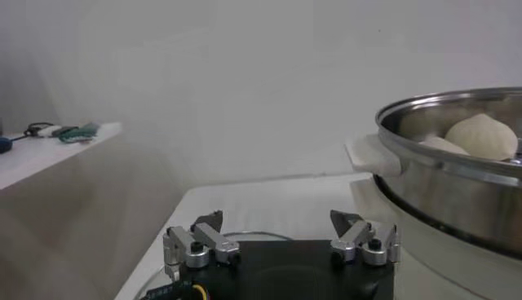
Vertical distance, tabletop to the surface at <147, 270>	0.0 centimeters.
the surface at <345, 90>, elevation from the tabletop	20.6 centimeters.
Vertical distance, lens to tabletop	32.4 centimeters.
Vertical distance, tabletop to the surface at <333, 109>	16.7 centimeters.
